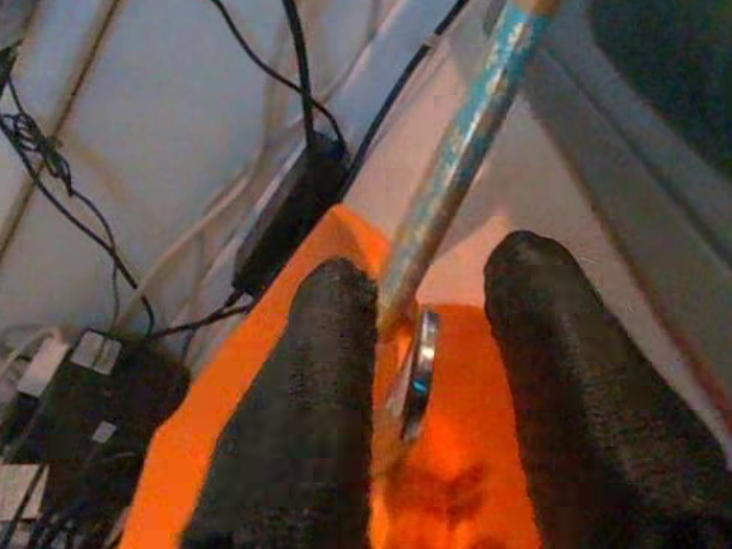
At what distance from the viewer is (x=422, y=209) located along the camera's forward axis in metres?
0.109

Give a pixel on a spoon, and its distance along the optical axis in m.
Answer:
(471, 150), 0.102 m

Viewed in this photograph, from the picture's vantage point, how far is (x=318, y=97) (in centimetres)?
46.2

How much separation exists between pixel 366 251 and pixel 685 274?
89mm

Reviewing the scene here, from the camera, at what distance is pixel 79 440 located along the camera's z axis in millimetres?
523

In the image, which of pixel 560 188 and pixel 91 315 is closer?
pixel 560 188

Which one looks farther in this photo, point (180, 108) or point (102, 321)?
point (102, 321)

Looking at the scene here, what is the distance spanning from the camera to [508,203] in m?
0.259

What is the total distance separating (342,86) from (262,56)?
6.4 cm

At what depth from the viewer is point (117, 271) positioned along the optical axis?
56.4cm

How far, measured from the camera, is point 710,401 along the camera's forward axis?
139 mm

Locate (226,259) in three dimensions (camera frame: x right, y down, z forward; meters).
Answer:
(-0.123, -0.013, 0.548)

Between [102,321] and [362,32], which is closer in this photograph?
[362,32]

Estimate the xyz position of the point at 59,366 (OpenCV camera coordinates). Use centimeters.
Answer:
(-25.5, 7.7, 52.9)

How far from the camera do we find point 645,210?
7.46 inches

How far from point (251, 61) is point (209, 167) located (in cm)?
9.9

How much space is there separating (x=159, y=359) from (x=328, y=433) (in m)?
0.543

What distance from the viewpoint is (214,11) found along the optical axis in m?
0.411
